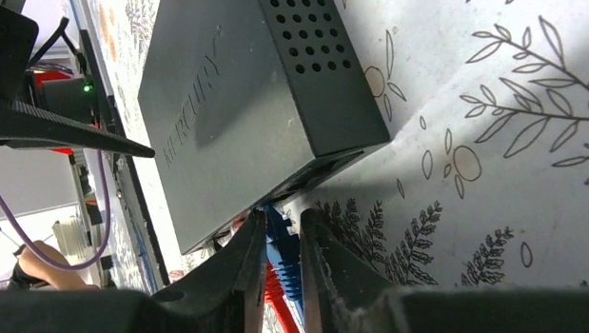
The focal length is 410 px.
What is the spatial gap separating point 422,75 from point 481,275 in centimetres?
4.8

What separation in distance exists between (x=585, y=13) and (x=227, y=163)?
0.106 m

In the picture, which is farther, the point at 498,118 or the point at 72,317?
the point at 498,118

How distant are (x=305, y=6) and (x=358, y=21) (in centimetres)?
1.5

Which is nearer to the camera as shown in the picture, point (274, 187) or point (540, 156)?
point (540, 156)

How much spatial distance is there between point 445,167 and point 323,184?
5.2 centimetres

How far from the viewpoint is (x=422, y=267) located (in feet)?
0.361

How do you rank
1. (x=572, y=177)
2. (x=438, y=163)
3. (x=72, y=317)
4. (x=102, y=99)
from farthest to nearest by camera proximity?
(x=102, y=99)
(x=438, y=163)
(x=572, y=177)
(x=72, y=317)

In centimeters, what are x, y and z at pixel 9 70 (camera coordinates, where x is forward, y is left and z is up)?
(18.3, 13.0, 4.3)

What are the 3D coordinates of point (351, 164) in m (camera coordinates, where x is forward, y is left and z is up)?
(0.125, -0.017, 0.001)

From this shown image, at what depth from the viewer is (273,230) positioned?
0.141m

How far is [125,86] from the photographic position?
0.400m

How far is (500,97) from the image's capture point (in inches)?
3.23

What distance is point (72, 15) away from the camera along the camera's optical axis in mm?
629

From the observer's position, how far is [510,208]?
0.085 m

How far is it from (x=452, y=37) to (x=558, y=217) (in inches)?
1.65

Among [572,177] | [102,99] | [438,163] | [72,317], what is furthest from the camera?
[102,99]

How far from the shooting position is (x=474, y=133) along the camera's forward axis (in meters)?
0.089

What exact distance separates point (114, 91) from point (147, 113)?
0.273m

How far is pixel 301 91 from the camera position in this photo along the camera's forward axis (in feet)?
0.336

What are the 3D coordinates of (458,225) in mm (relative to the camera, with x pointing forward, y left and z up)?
(97, -38, -14)

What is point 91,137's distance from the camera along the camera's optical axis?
16.0 cm

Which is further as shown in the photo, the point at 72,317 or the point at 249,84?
the point at 249,84
